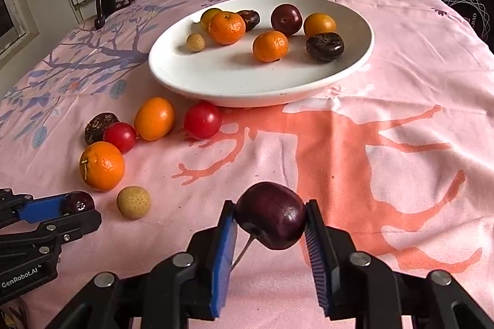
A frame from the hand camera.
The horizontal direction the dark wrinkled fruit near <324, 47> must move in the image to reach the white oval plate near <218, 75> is left.
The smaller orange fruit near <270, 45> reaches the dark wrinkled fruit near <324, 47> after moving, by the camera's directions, 2.2 inches to the right, 0.0 inches down and 0.0 inches forward.
